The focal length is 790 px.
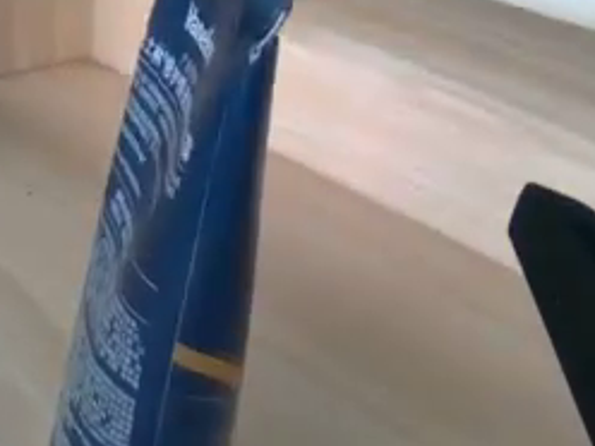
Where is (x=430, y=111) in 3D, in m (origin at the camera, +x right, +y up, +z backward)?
(0.069, 0.060, -0.451)

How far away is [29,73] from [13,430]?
364mm

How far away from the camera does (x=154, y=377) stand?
182mm

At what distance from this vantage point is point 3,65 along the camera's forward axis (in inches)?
22.03

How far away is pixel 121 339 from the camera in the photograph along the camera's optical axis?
183 mm

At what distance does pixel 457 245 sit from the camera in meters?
0.462

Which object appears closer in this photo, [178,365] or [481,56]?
[178,365]

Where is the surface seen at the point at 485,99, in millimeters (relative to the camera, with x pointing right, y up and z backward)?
(93, 63, -430)

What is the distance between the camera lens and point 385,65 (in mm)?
459

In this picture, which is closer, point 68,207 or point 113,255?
point 113,255

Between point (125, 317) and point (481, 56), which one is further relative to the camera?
point (481, 56)

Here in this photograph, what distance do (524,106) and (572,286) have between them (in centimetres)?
32.1

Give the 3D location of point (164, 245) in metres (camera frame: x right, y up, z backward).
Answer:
(-0.028, -0.005, -0.164)

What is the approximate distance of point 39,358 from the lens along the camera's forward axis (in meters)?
0.319

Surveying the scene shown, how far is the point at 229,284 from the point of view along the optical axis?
0.170 meters

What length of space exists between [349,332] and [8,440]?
16.5cm

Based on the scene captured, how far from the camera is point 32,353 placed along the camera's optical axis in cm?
32.1

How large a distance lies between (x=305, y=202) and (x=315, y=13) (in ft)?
0.365

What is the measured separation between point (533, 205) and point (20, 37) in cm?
51.6

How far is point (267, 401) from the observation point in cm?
32.7

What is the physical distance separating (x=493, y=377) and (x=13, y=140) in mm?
311
